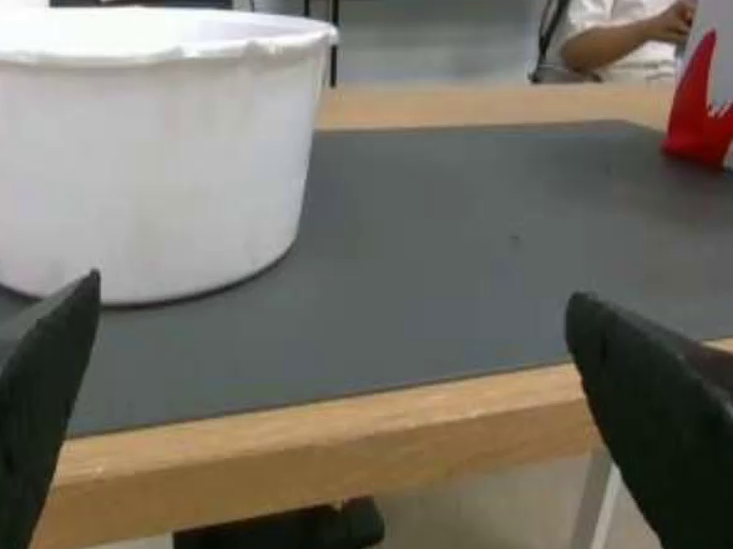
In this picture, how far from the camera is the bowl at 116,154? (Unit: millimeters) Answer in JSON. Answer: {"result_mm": 255}
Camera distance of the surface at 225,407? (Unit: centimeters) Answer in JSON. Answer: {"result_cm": 23.9}
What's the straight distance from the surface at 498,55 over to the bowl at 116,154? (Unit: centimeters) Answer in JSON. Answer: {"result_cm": 343.0}
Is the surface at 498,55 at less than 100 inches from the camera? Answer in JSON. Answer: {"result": false}
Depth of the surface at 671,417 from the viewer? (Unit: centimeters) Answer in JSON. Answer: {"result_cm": 10.3}
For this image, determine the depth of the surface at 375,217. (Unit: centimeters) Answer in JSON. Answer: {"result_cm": 43.0}
